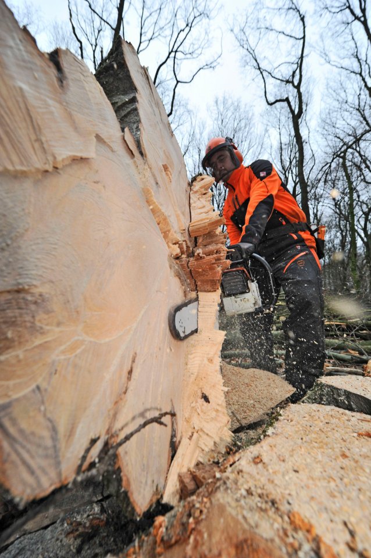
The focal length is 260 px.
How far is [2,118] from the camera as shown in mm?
497

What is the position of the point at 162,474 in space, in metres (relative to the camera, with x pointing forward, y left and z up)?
(0.74, 0.07, -0.56)

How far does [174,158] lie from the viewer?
50.2 inches

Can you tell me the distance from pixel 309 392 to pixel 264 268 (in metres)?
1.19

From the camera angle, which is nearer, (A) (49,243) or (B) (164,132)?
(A) (49,243)

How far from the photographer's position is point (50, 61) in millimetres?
604

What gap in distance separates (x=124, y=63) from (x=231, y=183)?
64.3 inches

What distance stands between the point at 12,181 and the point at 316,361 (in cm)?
205

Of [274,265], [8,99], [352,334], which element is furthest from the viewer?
[352,334]

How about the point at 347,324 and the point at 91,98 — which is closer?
the point at 91,98

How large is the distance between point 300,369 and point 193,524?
5.32 ft

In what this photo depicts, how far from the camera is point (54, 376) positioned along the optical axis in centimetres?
52

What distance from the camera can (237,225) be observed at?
270 cm

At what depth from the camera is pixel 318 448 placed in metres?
0.70

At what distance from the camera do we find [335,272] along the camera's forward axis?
17453 millimetres

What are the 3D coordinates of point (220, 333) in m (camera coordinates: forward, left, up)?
(1.14, -0.15, -0.24)

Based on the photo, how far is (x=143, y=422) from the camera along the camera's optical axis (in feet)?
2.23

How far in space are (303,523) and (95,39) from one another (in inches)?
436

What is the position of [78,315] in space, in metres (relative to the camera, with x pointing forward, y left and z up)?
(0.58, 0.24, -0.08)

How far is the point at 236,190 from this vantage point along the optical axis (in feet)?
8.00

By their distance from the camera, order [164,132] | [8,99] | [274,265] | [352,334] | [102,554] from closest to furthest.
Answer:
[8,99] < [102,554] < [164,132] < [274,265] < [352,334]

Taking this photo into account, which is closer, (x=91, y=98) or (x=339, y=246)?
(x=91, y=98)

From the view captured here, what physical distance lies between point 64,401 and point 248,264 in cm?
168
